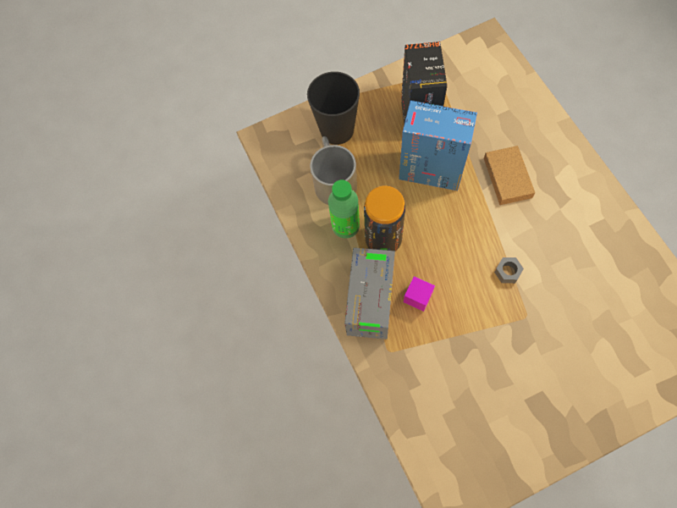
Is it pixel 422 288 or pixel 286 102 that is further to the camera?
pixel 286 102

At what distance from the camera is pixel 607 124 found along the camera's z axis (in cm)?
208.3

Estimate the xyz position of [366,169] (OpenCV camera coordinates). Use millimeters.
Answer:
(50, -153, 1089)

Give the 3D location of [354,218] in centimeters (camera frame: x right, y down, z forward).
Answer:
(2.6, -5.8, 98.1)

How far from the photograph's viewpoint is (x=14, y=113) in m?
2.244

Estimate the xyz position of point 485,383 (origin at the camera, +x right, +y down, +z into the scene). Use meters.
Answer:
(0.231, 0.204, 0.943)

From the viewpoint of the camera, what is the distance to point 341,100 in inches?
42.84

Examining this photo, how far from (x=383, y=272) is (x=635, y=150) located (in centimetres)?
150.4

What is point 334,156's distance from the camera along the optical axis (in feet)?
3.440

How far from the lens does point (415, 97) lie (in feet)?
3.221

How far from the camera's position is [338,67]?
2234 mm

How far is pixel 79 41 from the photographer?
2347 millimetres

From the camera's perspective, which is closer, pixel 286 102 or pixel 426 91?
pixel 426 91

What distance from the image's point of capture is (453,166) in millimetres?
989

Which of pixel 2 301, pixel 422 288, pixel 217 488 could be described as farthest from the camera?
pixel 2 301

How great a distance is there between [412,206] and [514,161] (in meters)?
0.196

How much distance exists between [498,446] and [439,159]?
1.504 ft

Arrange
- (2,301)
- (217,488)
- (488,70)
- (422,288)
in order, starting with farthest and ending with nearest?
1. (2,301)
2. (217,488)
3. (488,70)
4. (422,288)

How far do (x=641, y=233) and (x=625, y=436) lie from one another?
340 mm

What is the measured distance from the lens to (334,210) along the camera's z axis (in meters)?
0.950

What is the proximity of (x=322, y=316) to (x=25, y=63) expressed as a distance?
155.4 centimetres

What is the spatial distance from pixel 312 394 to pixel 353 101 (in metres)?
1.028
